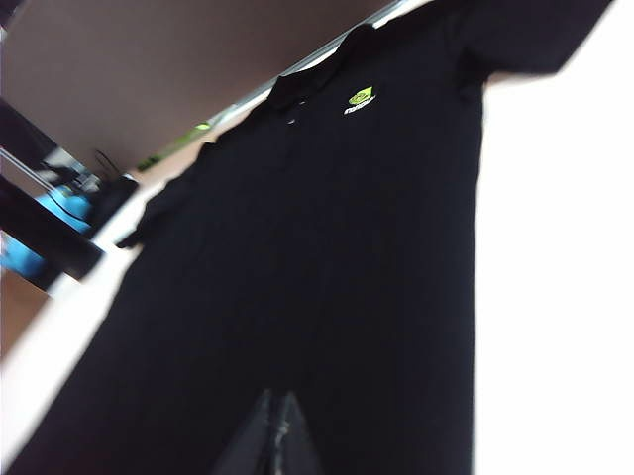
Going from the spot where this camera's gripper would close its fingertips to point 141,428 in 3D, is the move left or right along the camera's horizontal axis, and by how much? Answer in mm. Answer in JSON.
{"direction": "left", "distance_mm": 131}

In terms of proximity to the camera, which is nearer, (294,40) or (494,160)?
(494,160)

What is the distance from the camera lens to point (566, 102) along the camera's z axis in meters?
0.293

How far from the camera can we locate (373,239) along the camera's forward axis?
31.7 cm

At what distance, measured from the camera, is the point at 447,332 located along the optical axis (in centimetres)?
23.1

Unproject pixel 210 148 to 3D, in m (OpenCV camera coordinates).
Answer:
(-0.188, -0.147, 0.757)

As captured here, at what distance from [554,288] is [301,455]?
173 mm

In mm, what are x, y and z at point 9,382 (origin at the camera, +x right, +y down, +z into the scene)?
(-442, 207, 635)

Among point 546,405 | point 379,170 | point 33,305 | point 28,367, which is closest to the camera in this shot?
point 546,405

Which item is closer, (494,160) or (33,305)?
(494,160)

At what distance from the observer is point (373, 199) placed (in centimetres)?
35.2

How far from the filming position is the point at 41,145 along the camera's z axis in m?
1.184

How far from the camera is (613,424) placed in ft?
0.532

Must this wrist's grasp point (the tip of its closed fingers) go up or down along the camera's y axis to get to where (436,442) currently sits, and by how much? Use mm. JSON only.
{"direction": "down", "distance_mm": 54}

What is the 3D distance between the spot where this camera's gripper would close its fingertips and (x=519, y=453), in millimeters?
126

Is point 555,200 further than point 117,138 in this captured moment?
No

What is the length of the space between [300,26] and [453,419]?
0.602 metres

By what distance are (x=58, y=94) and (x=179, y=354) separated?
0.755 metres

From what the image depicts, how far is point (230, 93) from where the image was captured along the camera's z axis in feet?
2.550

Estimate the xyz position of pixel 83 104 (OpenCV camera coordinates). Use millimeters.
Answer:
(-476, -263, 902)

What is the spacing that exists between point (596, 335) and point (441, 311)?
0.245ft

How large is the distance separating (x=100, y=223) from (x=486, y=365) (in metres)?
0.892

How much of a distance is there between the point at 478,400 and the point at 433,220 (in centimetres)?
12.6

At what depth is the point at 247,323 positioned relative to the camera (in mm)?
353

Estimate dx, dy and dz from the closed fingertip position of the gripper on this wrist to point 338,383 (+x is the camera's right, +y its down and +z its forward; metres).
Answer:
(0.018, 0.046, 0.159)

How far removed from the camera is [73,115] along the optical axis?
3.068 ft

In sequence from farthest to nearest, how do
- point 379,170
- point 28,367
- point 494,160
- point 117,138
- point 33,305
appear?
point 117,138, point 33,305, point 28,367, point 379,170, point 494,160
